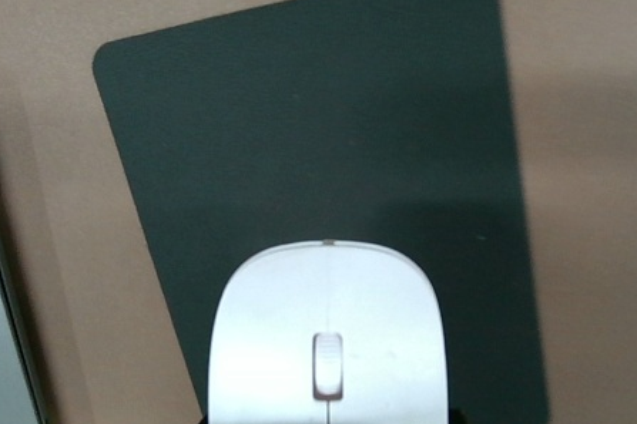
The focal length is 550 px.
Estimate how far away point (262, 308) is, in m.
0.128
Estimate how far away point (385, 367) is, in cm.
12.7
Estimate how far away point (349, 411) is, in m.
0.127
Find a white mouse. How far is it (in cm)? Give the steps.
Pixel: (328, 406)
Edges: (208, 411), (446, 411)
Size in the image = 446 - 208 = 238 px
Actual size ~ 5.5 cm
Depth = focal length * actual size / size in the image = 550 * 5.5 / 238 = 12.7 cm
